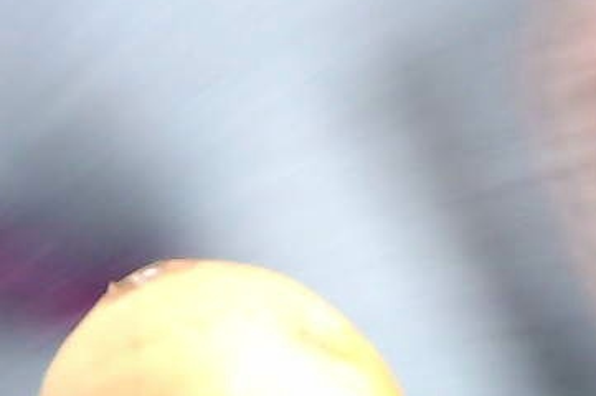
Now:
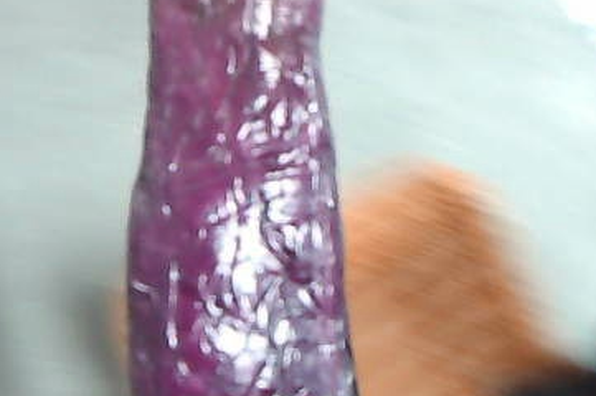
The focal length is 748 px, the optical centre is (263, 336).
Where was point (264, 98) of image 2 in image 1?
out of view
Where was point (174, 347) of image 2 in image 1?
moved
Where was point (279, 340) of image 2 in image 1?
moved
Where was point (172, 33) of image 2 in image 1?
out of view
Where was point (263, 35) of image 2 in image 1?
out of view
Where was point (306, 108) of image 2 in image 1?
moved
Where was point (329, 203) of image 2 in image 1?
moved
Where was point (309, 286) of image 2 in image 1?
moved
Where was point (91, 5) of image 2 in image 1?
out of view
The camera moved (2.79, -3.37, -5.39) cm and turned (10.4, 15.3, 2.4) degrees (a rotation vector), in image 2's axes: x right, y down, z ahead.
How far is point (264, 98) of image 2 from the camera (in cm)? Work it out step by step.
In image 1: out of view, so can't triangulate
Estimated depth ≈ 10.7 cm
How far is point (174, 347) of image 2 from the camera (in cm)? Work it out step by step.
In image 1: it moved, so can't triangulate
Estimated depth ≈ 10.7 cm
